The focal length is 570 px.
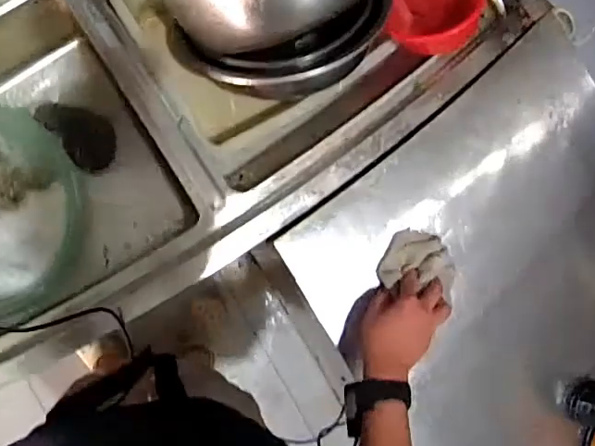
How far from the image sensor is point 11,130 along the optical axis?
0.804 meters

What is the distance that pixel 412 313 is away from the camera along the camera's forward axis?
67.3cm

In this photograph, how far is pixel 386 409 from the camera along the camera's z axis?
59.8 centimetres

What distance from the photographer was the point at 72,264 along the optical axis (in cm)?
79.6

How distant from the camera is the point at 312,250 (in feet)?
2.463

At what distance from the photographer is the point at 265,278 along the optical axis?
1.414 m
